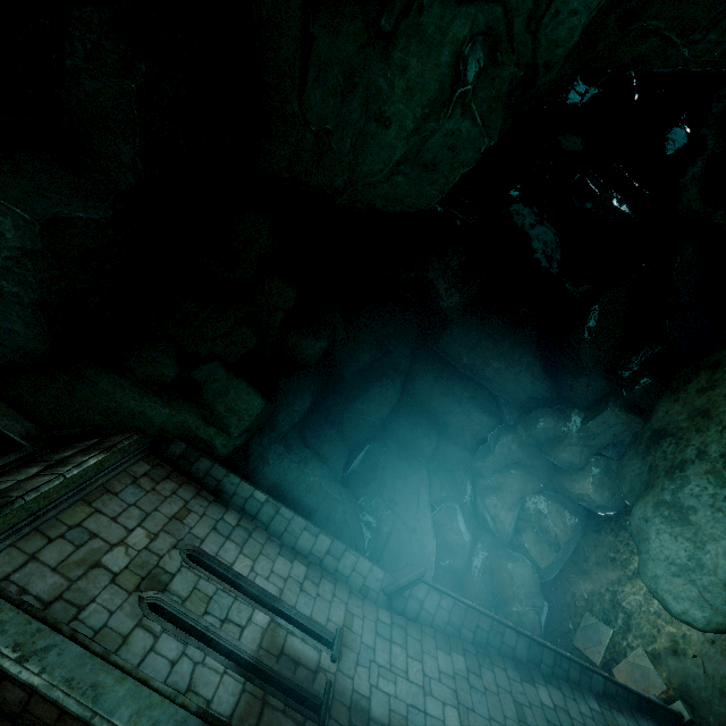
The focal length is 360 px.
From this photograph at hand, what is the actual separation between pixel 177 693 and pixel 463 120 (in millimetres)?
8409

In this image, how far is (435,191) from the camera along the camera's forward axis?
23.5ft

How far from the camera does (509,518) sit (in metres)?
14.2

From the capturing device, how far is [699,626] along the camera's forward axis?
5.02m

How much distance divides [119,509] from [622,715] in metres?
11.1

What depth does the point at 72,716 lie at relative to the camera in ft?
12.6

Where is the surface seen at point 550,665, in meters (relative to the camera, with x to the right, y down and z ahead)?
(4.13, 6.65, 7.98)

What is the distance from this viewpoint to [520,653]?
7.88 metres

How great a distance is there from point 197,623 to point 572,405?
14.8 m

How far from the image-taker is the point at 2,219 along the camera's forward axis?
4.52 m

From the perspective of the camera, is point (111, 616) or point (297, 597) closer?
point (111, 616)

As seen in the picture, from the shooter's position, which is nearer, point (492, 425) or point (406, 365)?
point (406, 365)

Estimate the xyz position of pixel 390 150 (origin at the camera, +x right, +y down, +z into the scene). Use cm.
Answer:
(49, -375, 640)

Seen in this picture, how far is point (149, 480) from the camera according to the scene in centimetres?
687

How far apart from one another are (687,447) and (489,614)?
17.2ft

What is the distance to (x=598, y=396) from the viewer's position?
14.3 meters

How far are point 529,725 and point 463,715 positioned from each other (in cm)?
149

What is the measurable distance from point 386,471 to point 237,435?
22.4 feet

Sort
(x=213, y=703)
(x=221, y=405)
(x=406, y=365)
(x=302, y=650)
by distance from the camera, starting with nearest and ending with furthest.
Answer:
(x=213, y=703), (x=302, y=650), (x=221, y=405), (x=406, y=365)

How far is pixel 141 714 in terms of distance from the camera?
373cm

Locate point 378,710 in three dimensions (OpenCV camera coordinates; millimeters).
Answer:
(239, 5429, 5668)

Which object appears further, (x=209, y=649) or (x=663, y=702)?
(x=663, y=702)

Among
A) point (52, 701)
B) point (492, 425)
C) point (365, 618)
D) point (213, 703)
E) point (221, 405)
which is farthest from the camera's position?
point (492, 425)
